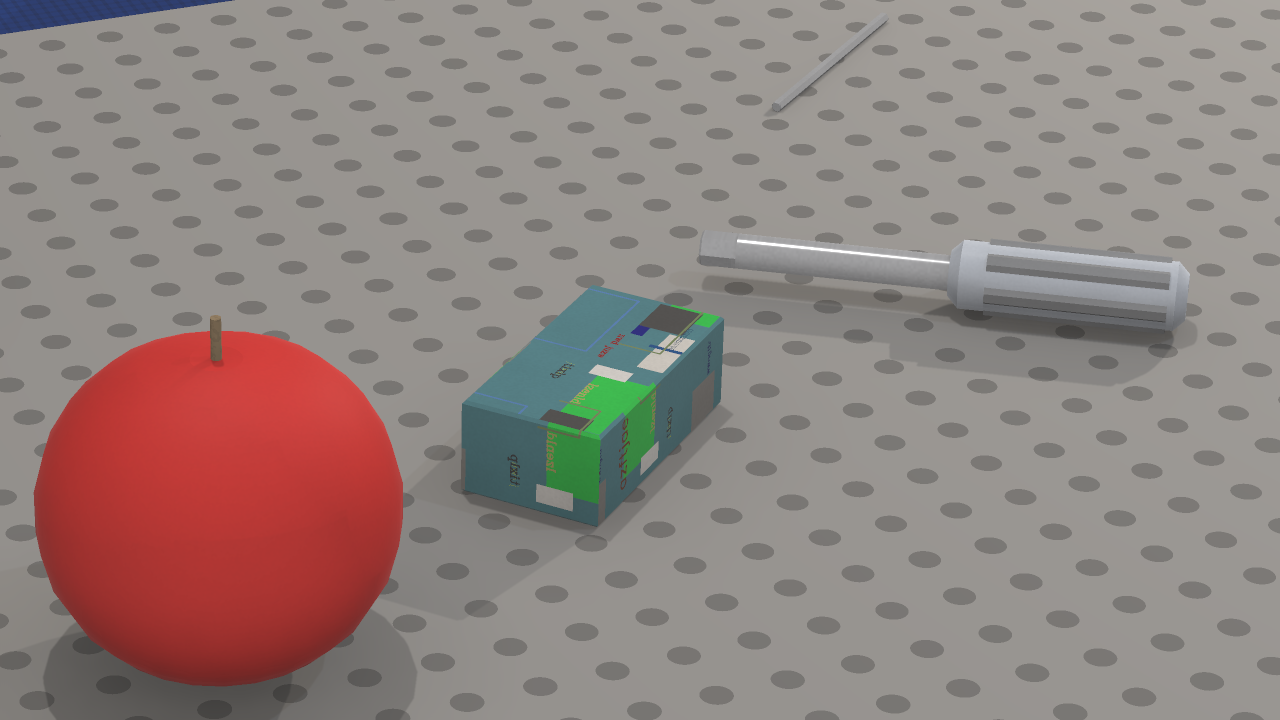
**Question:** Looking at this photo, is the spot at (377, 10) farther from the camera than the screwdriver at pixel (988, 276)?
**Answer:** Yes

**Question:** Which of the spot at (680, 703) and the spot at (1054, 155) is the camera farther from?
**Answer:** The spot at (1054, 155)

**Question:** What depth does the camera see the box at pixel (591, 405) at in inches? A rough figure will do. Say it as you would aloud.
**Answer:** Forty inches

**Question:** Which one's further back, the spot at (50, 572) or the spot at (315, 349)?
**Answer:** The spot at (315, 349)

**Question:** What is the depth value of the spot at (699, 588) in inches? A rough figure will do. Say it as you would aloud.
**Answer:** Thirty-nine inches

**Question:** What's the camera's distance to the spot at (521, 373) in inches? A rough figure will do. Say it as you would aloud.
**Answer:** Forty-one inches

